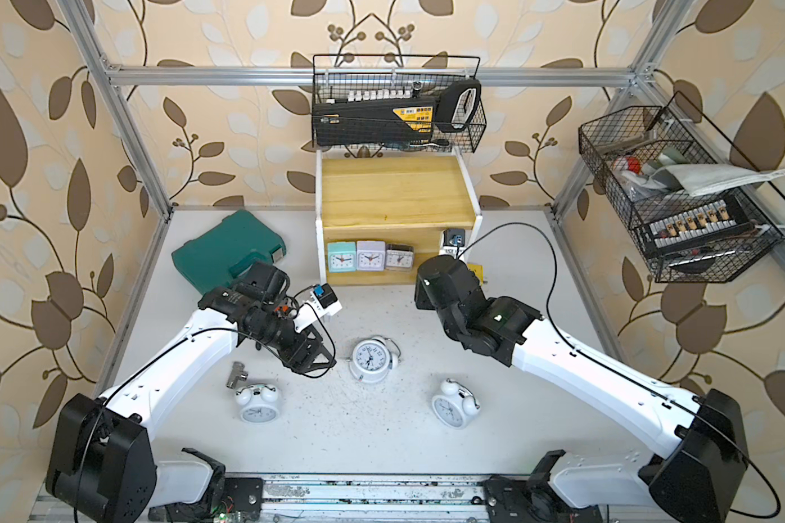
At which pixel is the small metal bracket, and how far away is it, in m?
(237, 379), 0.895 m
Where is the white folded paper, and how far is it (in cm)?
(694, 180), 64.8 cm
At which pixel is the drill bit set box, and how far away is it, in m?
(723, 219), 0.659 m
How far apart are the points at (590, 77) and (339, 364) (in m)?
0.857
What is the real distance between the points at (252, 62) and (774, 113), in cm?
94.4
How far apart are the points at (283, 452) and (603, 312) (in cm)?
86.7
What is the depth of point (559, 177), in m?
1.171
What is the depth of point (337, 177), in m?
0.818
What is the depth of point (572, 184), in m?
1.174
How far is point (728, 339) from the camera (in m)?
0.741
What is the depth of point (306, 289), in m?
0.706
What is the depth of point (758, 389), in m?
0.677
